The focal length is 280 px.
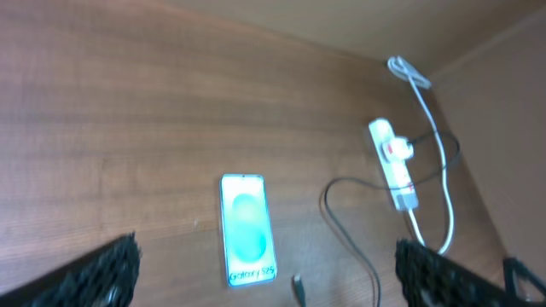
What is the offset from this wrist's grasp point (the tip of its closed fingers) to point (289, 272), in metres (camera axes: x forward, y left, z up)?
(0.302, -0.024, -0.136)

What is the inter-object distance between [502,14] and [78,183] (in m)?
0.99

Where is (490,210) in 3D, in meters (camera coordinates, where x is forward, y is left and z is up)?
(0.791, -0.629, -0.161)

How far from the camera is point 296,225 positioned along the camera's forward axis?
43.5 centimetres

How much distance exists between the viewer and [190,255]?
33.7 centimetres

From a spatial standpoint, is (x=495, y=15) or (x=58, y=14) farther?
(x=495, y=15)

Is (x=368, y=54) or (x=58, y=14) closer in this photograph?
(x=58, y=14)

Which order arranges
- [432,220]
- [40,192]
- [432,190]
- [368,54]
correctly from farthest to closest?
[368,54]
[432,190]
[432,220]
[40,192]

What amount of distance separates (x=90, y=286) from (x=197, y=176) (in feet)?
1.04

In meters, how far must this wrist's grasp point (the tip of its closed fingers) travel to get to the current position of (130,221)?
0.28

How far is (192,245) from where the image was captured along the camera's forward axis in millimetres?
343

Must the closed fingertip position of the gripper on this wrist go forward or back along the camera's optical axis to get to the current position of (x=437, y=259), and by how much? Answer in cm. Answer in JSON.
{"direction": "back", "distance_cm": 1.8}

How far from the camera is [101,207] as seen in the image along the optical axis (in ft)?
1.01

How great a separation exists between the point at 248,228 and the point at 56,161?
0.24m

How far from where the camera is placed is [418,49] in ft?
2.61

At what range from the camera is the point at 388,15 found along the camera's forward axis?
63.1 cm

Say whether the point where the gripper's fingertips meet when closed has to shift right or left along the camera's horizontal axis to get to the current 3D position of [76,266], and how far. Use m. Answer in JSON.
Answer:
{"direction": "left", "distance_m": 0.048}

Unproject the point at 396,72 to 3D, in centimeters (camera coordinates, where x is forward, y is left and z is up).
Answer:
(83.6, -37.3, 25.1)

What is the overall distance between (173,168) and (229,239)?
12.0 cm

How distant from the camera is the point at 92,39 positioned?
14.93 inches

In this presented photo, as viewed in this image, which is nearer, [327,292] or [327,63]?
[327,292]

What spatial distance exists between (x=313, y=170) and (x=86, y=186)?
341 millimetres

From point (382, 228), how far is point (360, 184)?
94mm

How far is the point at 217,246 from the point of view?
358 mm

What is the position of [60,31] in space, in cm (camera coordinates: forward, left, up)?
(36.1, 28.2, 16.3)

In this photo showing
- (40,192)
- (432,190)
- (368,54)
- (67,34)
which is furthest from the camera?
(368,54)

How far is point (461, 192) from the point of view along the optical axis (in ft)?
2.48
